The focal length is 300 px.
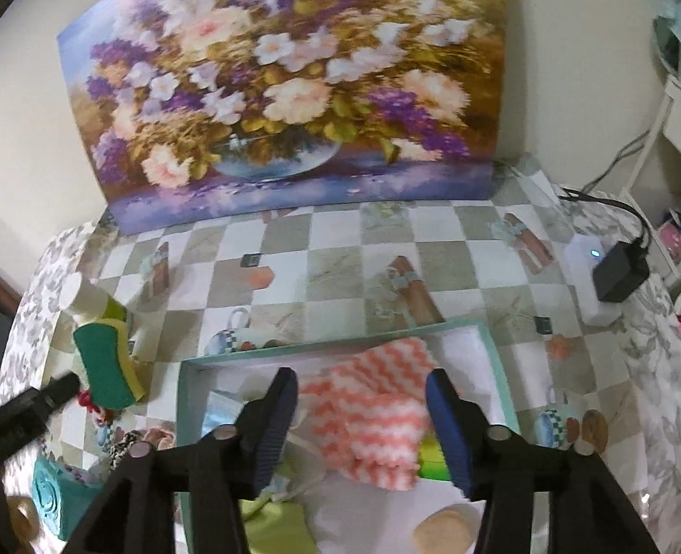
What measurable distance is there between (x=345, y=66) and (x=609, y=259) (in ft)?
1.155

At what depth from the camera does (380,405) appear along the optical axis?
7.77 inches

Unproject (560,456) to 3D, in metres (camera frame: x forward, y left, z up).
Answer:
(0.054, -0.058, -0.047)

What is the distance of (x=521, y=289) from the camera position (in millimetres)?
290

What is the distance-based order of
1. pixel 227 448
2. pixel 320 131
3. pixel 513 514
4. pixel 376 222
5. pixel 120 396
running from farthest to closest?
pixel 376 222, pixel 320 131, pixel 120 396, pixel 227 448, pixel 513 514

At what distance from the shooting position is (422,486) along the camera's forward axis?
201 millimetres

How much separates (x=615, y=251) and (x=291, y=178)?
1.286 feet

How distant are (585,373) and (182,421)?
0.413 metres

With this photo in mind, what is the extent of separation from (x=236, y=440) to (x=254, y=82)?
13.80 inches

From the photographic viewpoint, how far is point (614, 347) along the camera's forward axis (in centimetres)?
23.7

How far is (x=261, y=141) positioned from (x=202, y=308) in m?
0.213

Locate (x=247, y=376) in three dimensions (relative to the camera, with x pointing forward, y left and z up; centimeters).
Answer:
(27.5, 9.2, -9.6)

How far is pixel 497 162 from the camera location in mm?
420

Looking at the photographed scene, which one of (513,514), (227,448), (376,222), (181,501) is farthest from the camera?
(376,222)

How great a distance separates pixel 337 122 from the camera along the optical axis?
321 millimetres

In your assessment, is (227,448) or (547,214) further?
(547,214)

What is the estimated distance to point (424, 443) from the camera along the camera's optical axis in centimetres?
20.0

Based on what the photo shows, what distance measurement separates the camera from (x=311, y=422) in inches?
9.08

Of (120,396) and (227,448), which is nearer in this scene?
(227,448)

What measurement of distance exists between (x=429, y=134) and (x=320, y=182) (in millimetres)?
149

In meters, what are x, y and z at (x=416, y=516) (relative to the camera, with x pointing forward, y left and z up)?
(0.186, -0.060, -0.198)

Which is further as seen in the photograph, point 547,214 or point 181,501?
point 547,214

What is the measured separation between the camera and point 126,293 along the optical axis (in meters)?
0.363
